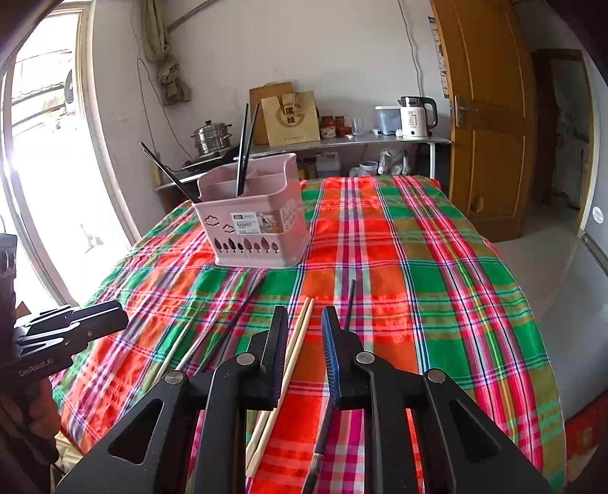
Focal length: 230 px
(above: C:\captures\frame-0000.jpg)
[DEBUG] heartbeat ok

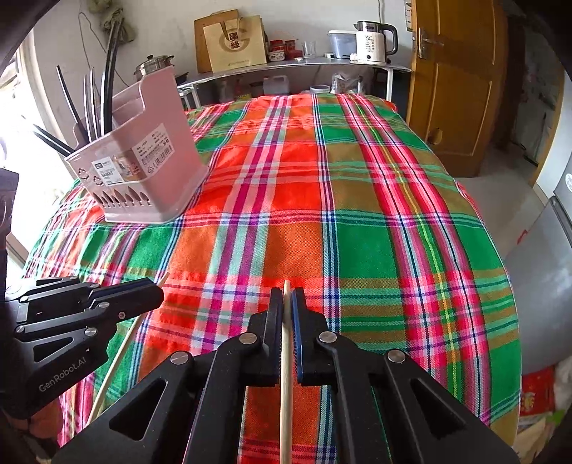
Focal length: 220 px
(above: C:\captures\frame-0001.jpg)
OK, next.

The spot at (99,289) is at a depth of 11 cm.
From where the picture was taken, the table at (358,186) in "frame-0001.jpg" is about 19 cm away.
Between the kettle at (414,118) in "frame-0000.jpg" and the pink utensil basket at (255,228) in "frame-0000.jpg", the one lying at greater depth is the kettle.
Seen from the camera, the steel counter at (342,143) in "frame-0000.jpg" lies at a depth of 107 cm.
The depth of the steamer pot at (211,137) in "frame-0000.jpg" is 127 cm.
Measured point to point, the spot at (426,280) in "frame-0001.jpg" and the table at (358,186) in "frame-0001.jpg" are 11 cm apart.
